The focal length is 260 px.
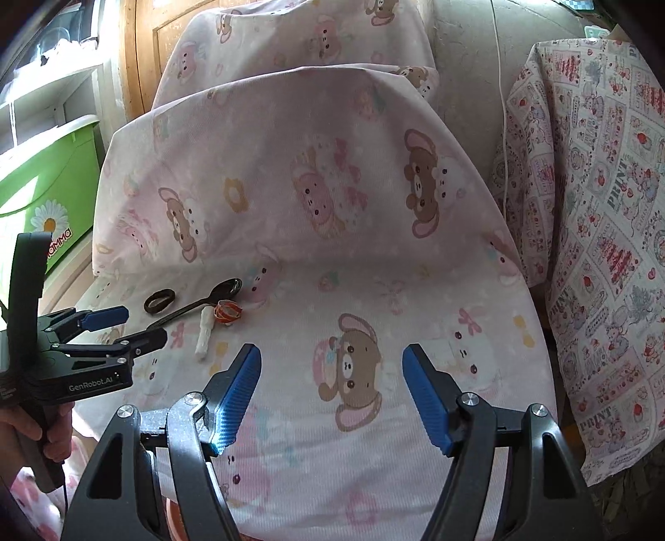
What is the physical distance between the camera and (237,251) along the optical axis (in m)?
0.267

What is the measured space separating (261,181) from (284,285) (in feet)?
0.342

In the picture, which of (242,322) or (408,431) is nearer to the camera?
(408,431)

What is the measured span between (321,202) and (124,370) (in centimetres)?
20.8

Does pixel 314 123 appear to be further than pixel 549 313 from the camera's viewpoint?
No

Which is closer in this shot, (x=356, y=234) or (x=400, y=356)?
(x=400, y=356)

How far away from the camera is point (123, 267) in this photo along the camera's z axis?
298 mm

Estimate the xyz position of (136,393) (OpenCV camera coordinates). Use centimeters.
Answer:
(-17.2, 9.9, 15.8)

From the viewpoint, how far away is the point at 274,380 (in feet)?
0.576

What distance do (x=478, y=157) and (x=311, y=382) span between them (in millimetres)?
403

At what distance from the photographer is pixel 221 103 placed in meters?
0.166

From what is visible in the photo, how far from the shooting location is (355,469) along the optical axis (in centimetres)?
12.4

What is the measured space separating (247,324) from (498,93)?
470 mm

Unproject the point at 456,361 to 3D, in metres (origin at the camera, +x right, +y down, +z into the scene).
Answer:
(0.097, 0.062, 0.175)

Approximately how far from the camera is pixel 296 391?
6.63 inches

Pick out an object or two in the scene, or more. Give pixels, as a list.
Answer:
- wooden door [146, 54]
- patterned print cloth [603, 233]

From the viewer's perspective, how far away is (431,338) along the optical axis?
0.194m

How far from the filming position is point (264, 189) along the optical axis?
218mm
